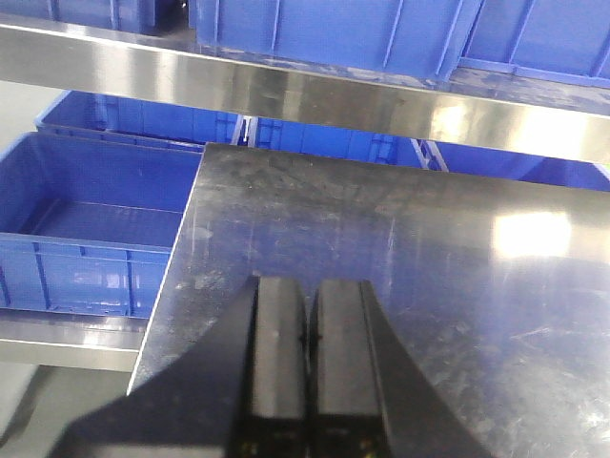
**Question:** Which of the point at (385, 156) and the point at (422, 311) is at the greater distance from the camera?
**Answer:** point at (385, 156)

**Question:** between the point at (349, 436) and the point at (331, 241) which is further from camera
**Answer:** point at (331, 241)

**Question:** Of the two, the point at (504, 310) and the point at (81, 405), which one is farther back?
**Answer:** point at (81, 405)

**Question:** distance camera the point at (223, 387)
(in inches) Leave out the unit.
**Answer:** 2.9

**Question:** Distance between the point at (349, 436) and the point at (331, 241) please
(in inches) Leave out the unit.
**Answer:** 14.6

